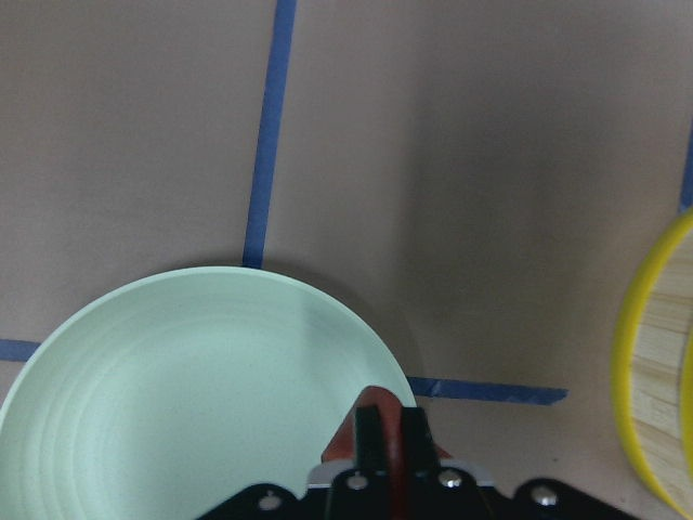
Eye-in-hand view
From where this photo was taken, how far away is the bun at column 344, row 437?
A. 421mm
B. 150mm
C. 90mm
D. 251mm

B

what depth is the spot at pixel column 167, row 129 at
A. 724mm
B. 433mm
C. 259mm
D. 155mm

C

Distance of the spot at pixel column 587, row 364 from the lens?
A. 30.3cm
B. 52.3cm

A

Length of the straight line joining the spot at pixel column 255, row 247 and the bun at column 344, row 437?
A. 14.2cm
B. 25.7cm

A

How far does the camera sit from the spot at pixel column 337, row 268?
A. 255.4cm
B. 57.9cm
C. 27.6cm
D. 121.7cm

C

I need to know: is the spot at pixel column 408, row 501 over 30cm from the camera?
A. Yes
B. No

B

